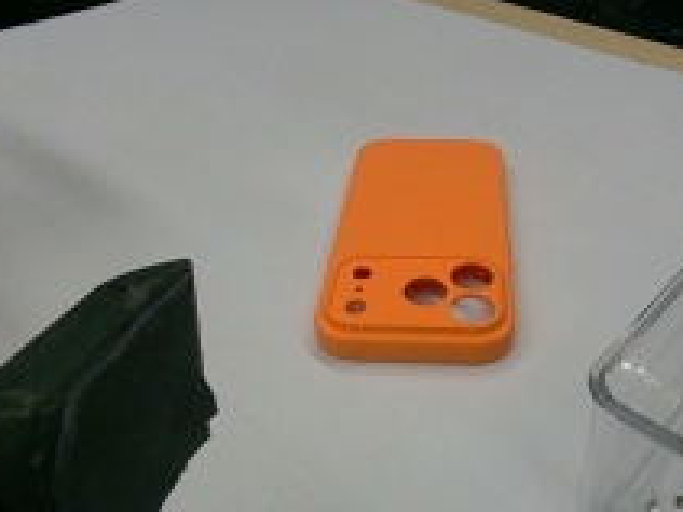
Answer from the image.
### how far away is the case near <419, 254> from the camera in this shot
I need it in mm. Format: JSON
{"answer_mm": 287}

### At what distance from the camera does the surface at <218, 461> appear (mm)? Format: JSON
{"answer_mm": 232}

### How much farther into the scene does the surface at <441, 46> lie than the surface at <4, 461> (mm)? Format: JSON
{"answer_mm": 439}

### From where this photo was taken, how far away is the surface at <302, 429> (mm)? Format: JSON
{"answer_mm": 238}

